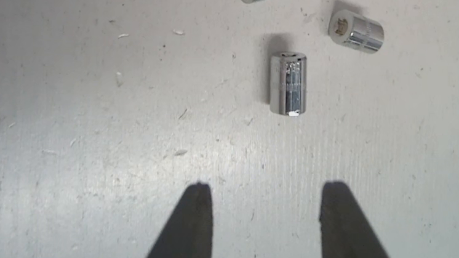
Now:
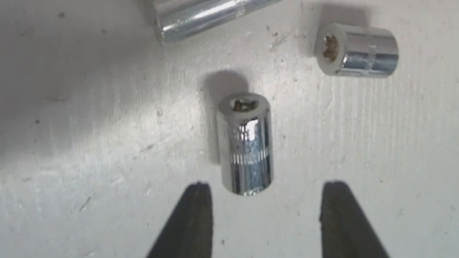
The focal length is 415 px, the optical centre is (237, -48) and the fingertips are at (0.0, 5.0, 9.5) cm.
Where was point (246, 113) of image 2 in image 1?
[291, 57]
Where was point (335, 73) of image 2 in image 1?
[343, 43]
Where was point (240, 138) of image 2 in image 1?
[288, 72]
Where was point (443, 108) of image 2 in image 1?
[407, 92]
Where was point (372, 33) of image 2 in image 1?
[368, 21]
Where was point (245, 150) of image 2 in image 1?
[291, 81]
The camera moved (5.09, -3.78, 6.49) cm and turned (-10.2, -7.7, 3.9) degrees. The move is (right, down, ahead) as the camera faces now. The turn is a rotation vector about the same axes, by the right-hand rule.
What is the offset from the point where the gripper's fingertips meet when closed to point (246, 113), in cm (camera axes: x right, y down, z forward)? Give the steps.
Same point in image 1: (291, 57)
Lens distortion: small
Without the rotation = (291, 57) rotated by (10.2, 7.7, -3.9) degrees = (351, -23)
Parallax in y = -23 - 113 = -136 px
Pixels from centre = -23 - (-48) = 25 px
Depth = (focal length × move down - pixels from centre × move ahead) / parallax = (415 × (-3.78) - 25 × 6.49) / (-136) = (-1568.7 - 162.25) / (-136) = -1730.95 / (-136) = 12.7 cm
Right of the camera ≈ 0.2 cm
Down from the camera ≈ 4.6 cm
From the fingertips = (right, down, depth) - fingertips = (0.2, 4.6, 12.7) - (0.0, 5.0, 9.5) = (0.2, -0.4, 3.2) cm
Between the fingers? no
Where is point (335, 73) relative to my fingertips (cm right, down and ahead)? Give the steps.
Same point in image 1: (343, 43)
Lens distortion: small
Without the rotation = (343, 43) rotated by (10.2, 7.7, -3.9) degrees = (406, -39)
Parallax in y = -39 - 73 = -112 px
Pixels from centre = -39 - (-48) = 9 px
Depth = (focal length × move down - pixels from centre × move ahead) / parallax = (415 × (-3.78) - 9 × 6.49) / (-112) = (-1568.7 - 58.41) / (-112) = -1627.11 / (-112) = 14.5 cm
Right of the camera ≈ 3.4 cm
Down from the camera ≈ 4.0 cm
From the fingertips = (right, down, depth) - fingertips = (3.4, 4.0, 14.5) - (0.0, 5.0, 9.5) = (3.4, -1.0, 5.0) cm
Between the fingers? no
